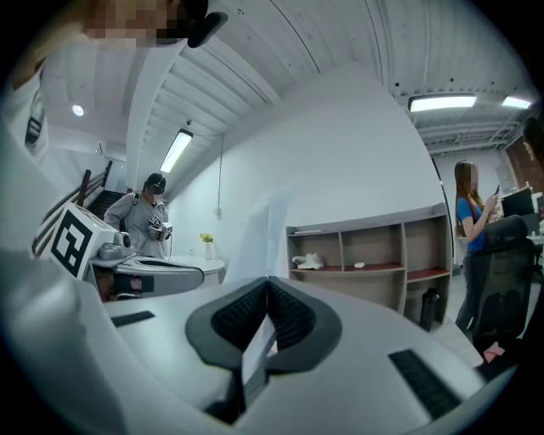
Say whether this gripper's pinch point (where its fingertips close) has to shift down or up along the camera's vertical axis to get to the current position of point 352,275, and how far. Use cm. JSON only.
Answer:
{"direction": "down", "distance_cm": 29.6}

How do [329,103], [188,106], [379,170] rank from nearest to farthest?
[379,170] → [329,103] → [188,106]

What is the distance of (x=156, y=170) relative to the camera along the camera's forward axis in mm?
2307

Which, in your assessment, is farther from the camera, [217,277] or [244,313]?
[217,277]

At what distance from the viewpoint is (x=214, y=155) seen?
181.1cm

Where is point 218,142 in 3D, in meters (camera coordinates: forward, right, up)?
(1.827, -0.853, 1.186)

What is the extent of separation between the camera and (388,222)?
507 mm

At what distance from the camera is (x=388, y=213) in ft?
1.843

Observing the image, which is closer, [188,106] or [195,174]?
[188,106]

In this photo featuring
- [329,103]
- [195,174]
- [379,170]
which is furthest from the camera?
[195,174]

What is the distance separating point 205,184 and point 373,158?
2074mm

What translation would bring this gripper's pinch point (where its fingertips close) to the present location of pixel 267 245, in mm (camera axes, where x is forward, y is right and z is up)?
(11, 4, 25)

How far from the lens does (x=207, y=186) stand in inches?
70.72

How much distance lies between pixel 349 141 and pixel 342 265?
78.7cm

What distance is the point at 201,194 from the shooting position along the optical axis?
1.899m

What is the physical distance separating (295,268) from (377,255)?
1.592 ft

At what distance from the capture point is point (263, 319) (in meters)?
0.097

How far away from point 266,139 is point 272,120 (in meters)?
0.251

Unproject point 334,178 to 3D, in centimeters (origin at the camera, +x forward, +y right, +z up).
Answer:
(76.7, 41.3, 23.9)

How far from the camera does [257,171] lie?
47.20 inches

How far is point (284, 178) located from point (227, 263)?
1.058 metres

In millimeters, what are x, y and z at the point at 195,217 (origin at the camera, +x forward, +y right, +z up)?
(1970, -1268, -40)

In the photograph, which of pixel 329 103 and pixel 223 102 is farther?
pixel 223 102

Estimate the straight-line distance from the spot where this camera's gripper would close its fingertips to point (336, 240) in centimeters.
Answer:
74.2

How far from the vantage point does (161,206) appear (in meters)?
0.997

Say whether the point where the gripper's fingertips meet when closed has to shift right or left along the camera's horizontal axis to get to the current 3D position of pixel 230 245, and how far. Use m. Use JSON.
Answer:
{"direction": "left", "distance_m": 0.420}

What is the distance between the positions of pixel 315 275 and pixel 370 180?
0.678 metres
